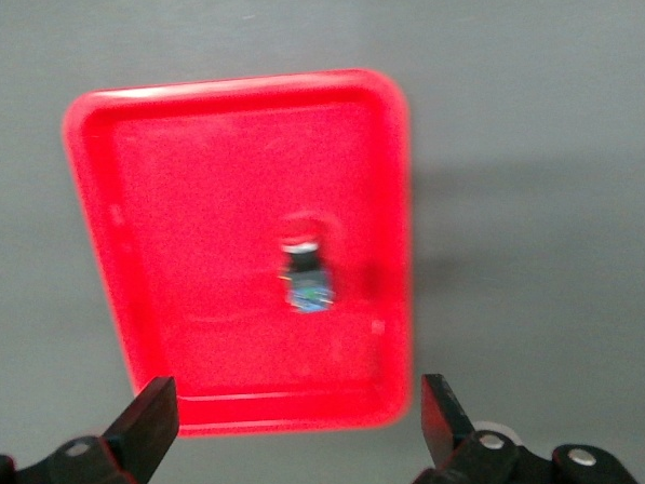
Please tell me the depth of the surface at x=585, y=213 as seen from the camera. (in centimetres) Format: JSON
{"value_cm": 36.5}

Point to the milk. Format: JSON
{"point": null}

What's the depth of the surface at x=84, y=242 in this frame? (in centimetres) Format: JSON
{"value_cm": 38.3}

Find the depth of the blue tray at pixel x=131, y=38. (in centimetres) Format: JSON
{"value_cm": null}

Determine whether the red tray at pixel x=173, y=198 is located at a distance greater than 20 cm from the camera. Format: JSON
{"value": true}

